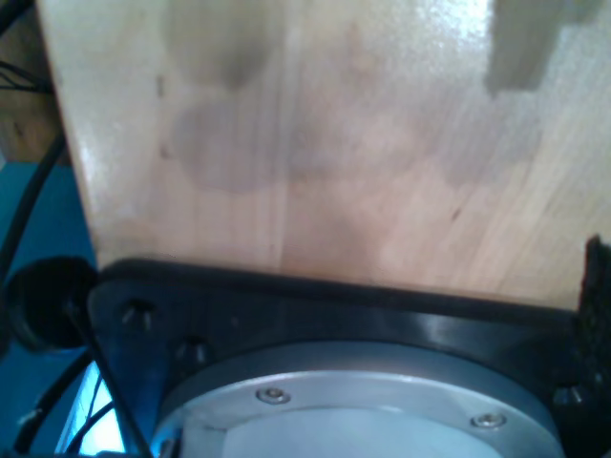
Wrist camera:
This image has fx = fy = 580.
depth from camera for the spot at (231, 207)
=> about 12.1 centimetres
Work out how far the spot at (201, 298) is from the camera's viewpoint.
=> about 13.4 centimetres
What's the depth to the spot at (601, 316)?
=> about 12.3 centimetres
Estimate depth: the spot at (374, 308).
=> about 13.2 centimetres
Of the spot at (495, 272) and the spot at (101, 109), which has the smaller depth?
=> the spot at (101, 109)
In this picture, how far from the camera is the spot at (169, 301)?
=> about 13.6 centimetres
